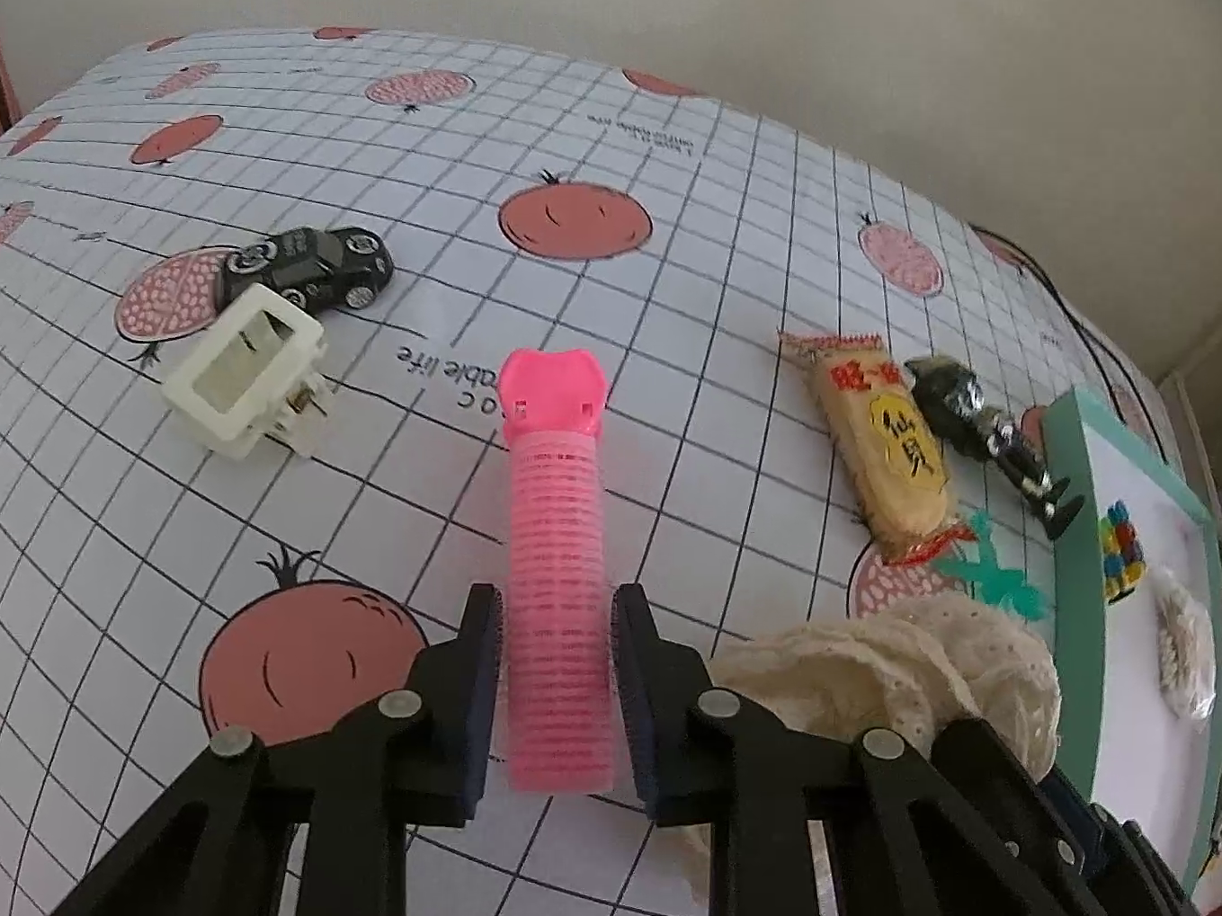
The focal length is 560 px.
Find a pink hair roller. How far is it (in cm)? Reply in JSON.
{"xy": [557, 561], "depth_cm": 11.9}
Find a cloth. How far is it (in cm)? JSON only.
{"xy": [903, 678], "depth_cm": 10.1}
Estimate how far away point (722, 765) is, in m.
0.069
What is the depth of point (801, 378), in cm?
20.8
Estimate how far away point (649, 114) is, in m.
0.307
